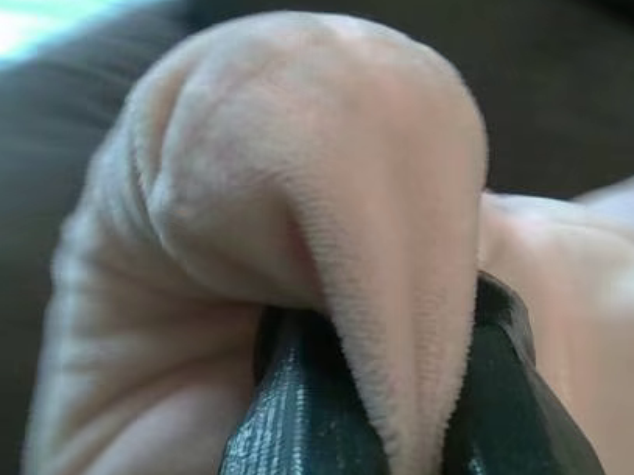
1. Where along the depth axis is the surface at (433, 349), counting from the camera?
60 millimetres
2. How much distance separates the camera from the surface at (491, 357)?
64 millimetres
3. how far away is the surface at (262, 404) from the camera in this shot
63 millimetres
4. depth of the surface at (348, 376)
62 millimetres
